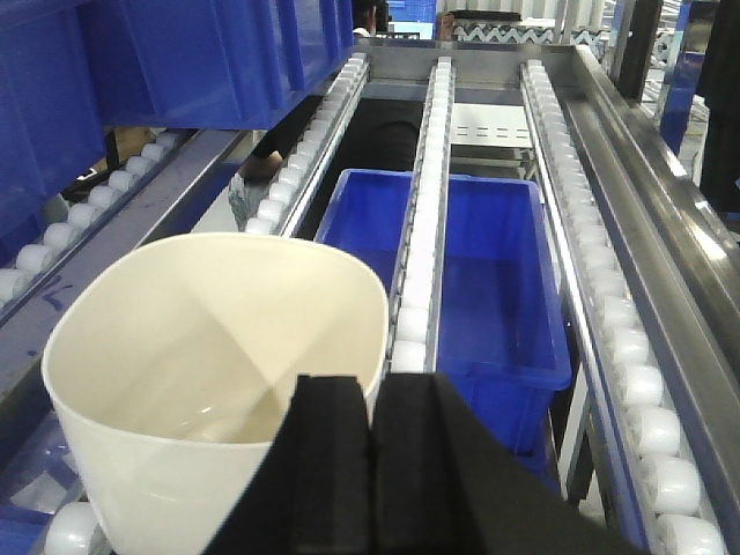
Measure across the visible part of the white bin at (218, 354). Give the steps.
Real size ≈ 14.3 cm
Endpoints: (80, 474), (339, 250)
Size in the image = √((339 − 80)² + (474 − 250)²) = 342 px
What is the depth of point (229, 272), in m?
0.303
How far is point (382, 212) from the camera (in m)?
1.070
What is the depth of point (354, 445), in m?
0.092
